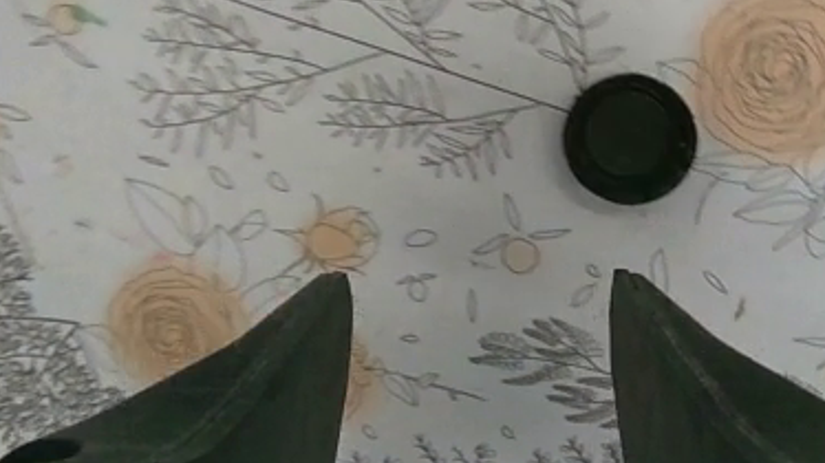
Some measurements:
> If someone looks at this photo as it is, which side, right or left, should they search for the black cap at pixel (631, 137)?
right
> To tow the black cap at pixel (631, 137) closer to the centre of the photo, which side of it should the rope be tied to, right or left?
left
